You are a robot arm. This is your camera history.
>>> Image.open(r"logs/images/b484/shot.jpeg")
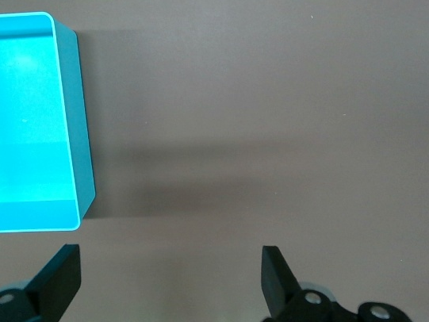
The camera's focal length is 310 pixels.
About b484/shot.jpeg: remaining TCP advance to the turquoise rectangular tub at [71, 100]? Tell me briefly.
Something like 12.4 in.
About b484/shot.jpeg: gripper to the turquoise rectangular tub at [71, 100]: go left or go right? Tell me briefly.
Left for the turquoise rectangular tub at [71, 100].
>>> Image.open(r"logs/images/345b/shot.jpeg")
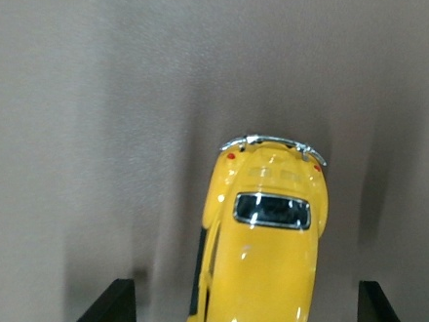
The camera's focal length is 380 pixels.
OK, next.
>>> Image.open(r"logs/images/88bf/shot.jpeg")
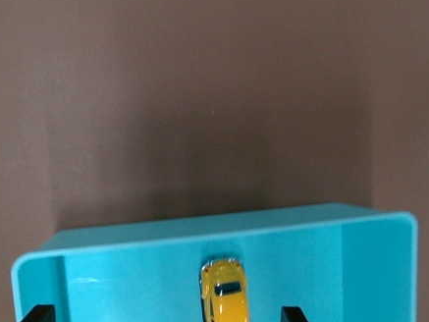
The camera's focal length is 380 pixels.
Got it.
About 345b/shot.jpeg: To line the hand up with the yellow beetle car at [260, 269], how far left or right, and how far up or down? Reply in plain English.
Needs 0.3 in right and 1.1 in up to point at the yellow beetle car at [260, 269].
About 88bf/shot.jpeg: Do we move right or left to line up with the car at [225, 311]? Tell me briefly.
Right, I think.
